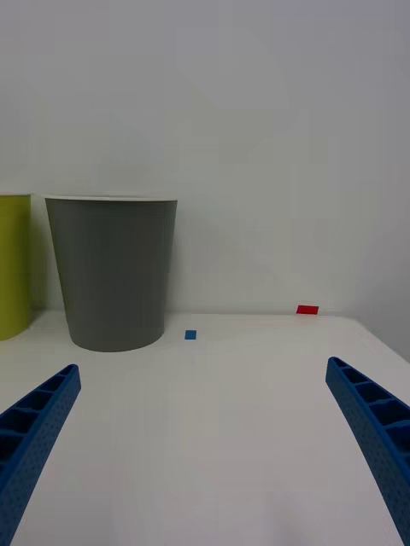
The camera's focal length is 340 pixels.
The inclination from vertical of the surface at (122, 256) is 7 deg.
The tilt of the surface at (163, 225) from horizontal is 85 deg.
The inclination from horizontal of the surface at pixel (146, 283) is 84 deg.
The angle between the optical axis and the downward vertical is 76 deg.
